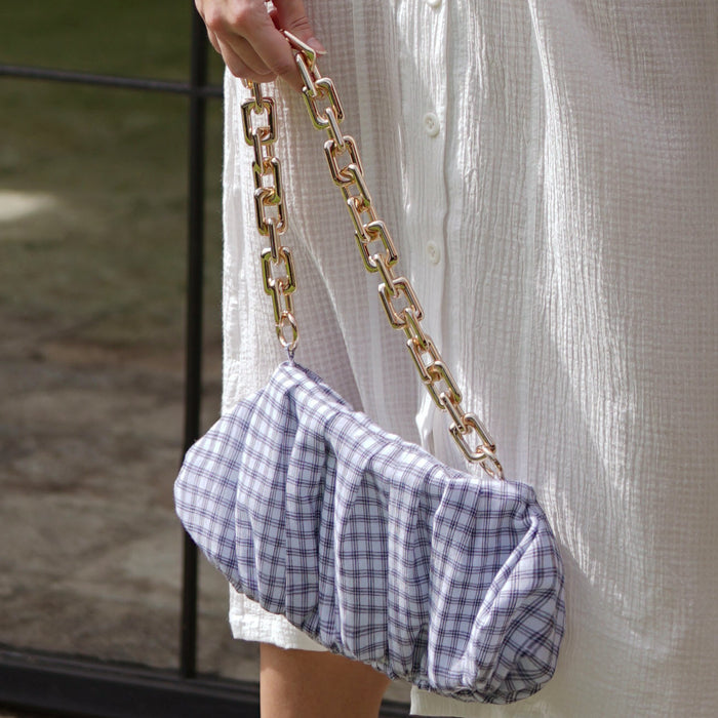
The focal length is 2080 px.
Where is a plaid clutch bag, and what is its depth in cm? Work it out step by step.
Location: (377, 544)
Edges: (202, 439), (556, 651)
Size in the image = sqrt((556 - 202)^2 + (651 - 439)^2) = 413 px
Actual size ≈ 27.7 cm
Depth = focal length * actual size / size in the image = 2080 * 27.7 / 413 = 139.5 cm
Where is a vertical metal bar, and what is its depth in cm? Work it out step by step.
Location: (195, 329)
Edges: (190, 673), (195, 11)
Size in the image = sqrt((195 - 190)^2 + (673 - 11)^2) = 662 px
Actual size ≈ 68.1 cm
Depth = focal length * actual size / size in the image = 2080 * 68.1 / 662 = 214.0 cm
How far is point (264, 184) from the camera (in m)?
1.445
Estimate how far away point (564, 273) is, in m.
1.341
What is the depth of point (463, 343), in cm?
140.8
